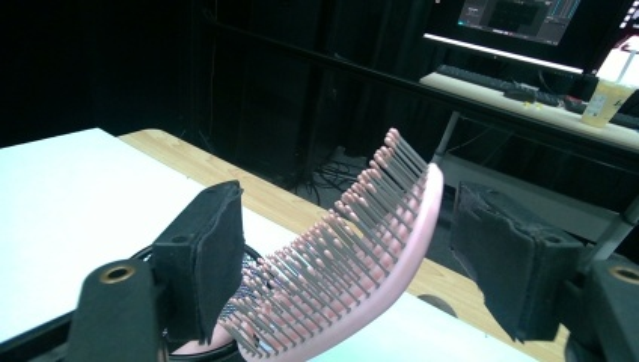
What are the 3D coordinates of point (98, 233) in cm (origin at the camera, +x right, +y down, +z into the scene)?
(-22.4, 5.3, 33.2)

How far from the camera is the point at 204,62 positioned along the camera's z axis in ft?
4.237

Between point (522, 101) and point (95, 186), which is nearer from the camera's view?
point (95, 186)

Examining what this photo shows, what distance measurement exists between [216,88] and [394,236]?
1.389 metres

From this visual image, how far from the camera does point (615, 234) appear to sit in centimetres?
126.2

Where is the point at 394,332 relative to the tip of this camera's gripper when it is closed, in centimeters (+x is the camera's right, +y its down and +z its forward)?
(6.0, 13.2, 18.6)

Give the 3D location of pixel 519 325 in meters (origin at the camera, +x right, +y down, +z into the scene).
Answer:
(0.044, 0.032, 0.071)

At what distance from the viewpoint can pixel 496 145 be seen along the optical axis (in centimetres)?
157.3

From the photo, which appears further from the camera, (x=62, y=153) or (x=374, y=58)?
(x=374, y=58)

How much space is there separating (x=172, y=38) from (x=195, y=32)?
0.131 meters

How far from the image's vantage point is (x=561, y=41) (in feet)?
3.791

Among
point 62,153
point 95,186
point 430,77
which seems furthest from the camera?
point 430,77

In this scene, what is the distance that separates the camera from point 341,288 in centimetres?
11.2

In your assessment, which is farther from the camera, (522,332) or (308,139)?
(308,139)

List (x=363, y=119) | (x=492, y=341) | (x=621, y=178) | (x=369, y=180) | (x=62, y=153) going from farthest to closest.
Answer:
1. (x=363, y=119)
2. (x=621, y=178)
3. (x=62, y=153)
4. (x=492, y=341)
5. (x=369, y=180)

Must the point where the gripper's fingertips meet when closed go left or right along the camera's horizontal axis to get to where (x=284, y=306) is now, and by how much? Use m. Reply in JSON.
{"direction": "left", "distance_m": 0.020}

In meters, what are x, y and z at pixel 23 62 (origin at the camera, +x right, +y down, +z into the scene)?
(-0.844, -0.338, 0.932)

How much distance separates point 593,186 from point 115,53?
193.2 cm

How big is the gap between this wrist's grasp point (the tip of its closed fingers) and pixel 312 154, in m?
1.467

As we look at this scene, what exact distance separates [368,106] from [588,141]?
48.99 inches

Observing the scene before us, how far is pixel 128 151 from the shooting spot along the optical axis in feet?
1.558

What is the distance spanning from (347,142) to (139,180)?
1.744m

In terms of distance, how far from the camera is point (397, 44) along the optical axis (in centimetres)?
177.3

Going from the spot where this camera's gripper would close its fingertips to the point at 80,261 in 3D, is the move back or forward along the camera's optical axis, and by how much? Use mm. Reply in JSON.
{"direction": "forward", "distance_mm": 185}

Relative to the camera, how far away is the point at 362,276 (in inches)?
4.23

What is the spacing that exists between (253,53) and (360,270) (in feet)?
4.224

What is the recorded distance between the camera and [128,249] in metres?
0.320
